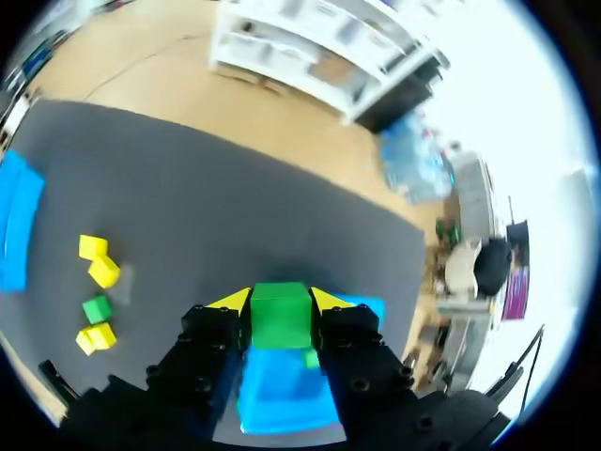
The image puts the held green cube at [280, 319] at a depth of 10 centimeters.
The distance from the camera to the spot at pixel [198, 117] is 96 centimeters.
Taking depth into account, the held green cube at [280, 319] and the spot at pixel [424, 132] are 155 centimeters apart.
